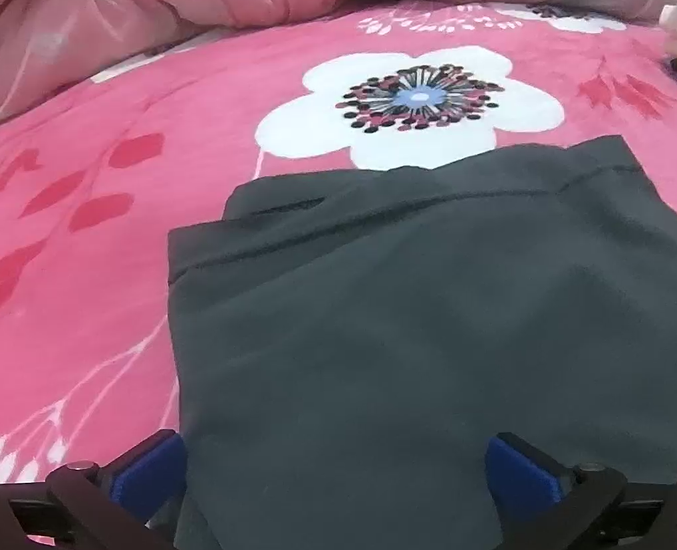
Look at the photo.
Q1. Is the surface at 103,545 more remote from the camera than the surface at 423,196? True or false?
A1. False.

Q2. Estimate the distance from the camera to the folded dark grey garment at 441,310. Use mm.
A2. 166 mm.

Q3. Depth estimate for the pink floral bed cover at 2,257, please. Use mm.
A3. 275 mm.

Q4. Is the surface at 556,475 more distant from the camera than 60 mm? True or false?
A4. True.

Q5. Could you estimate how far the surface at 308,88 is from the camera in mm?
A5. 410 mm.

